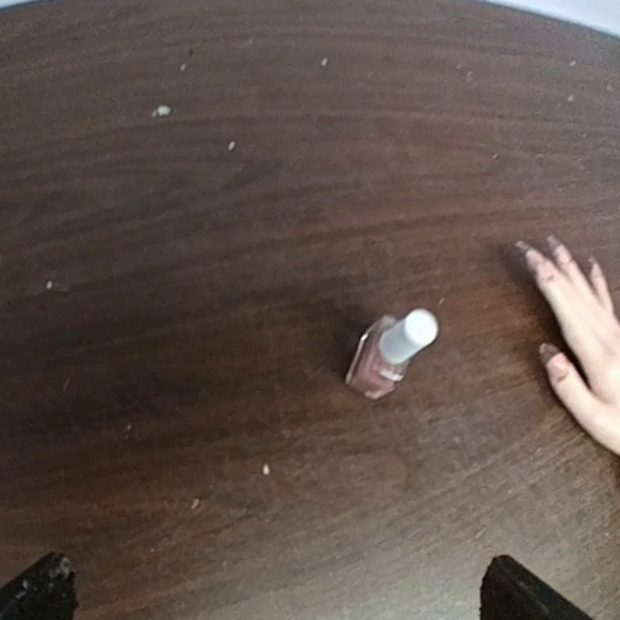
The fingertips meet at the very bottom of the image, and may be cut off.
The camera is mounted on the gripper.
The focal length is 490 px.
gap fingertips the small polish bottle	144 mm
